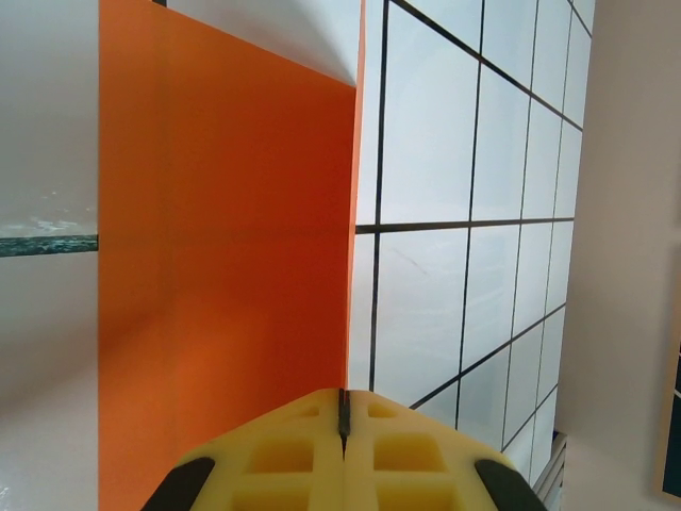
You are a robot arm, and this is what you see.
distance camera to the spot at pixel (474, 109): 0.253 meters
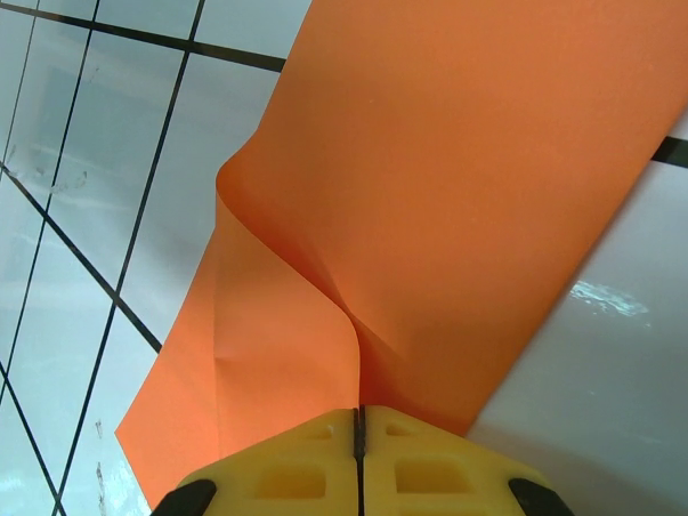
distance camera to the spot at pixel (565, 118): 0.077 meters
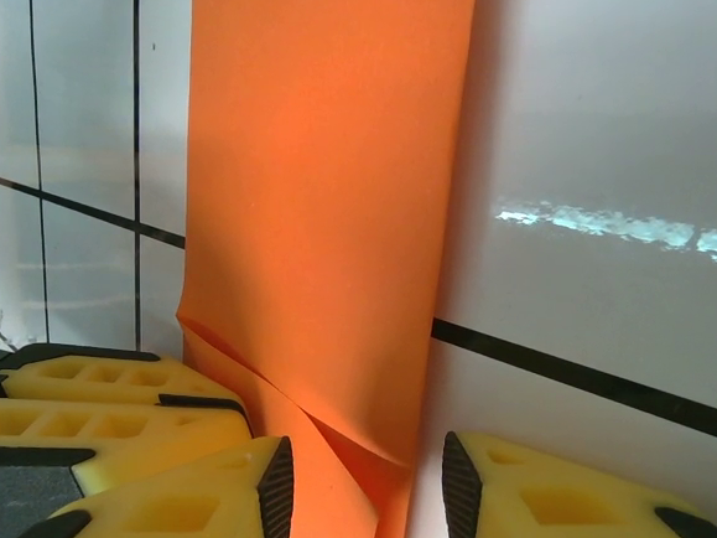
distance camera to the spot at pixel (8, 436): 0.100 meters
